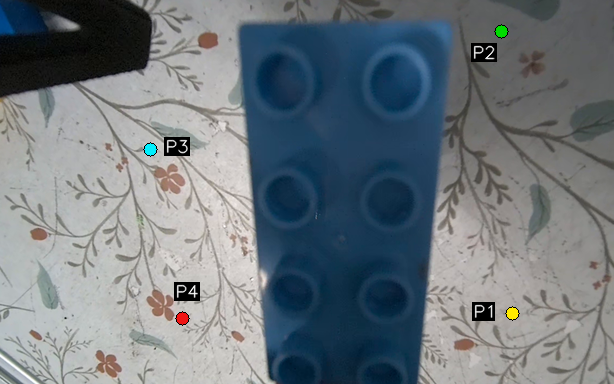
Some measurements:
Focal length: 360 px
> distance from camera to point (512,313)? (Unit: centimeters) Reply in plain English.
Point (512,313) sits 17.6 cm from the camera.
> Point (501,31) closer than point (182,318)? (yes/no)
yes
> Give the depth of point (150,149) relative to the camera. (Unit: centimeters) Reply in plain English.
Point (150,149) sits 19.9 cm from the camera.
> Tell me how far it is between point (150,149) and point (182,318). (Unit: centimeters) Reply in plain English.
In the real scene, point (150,149) and point (182,318) are separated by 9.3 cm, point to point.
